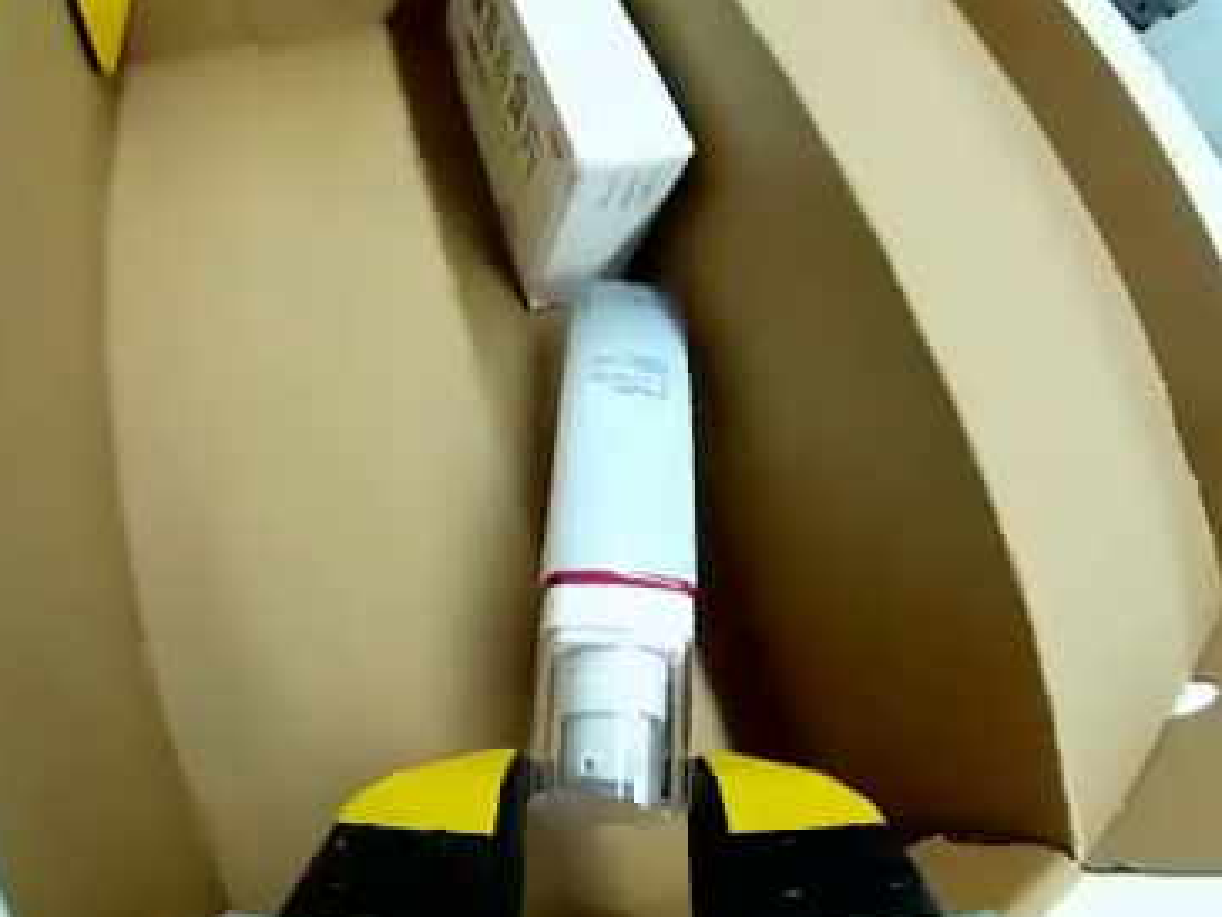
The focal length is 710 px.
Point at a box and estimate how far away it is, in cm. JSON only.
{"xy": [582, 139], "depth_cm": 13.4}
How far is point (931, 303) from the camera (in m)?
0.12
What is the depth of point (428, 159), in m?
0.20
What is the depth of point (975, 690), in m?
0.11
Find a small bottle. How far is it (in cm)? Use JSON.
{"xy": [619, 545], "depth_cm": 12.7}
